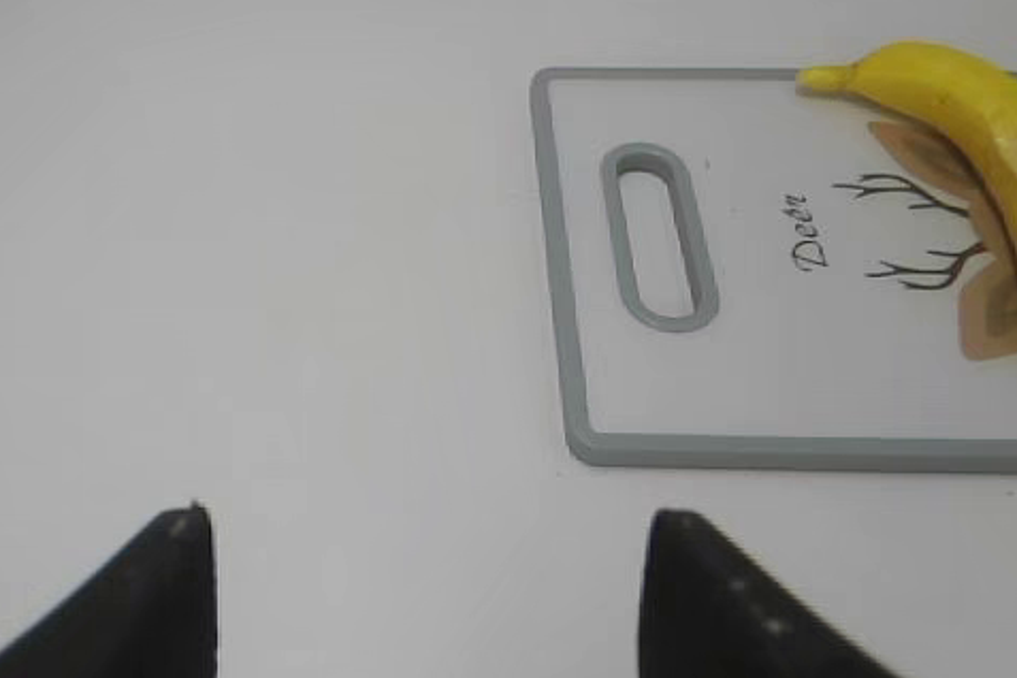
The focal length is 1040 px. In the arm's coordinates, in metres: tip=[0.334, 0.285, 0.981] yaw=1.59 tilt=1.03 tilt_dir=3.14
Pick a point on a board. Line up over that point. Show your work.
Board: at (595, 259)
Going straight down, the gripper lands: below the image
Gap right in the image ≈ 0.086 m
Gap up in the image ≈ 0.249 m
Image right, in the arm's axes = (cos(yaw), sin(yaw)) = (cos(1.59), sin(1.59)) = (-0.019, 1.000)
Image up, in the arm's axes = (-sin(yaw), cos(yaw)) = (-1.000, -0.019)
Move = gap right × image right + gap up × image up = 0.086 × (-0.019, 1.000) + 0.249 × (-1.000, -0.019) = (-0.251, 0.081) m
New position = tip + move = (0.334, 0.285) + (-0.251, 0.081) = (0.083, 0.366) m
Distance to move = √((-0.251)² + 0.081²) = 0.264 m
Lined up before the move (within 0.02 m)? 0.264 ≥ 0.02, so no
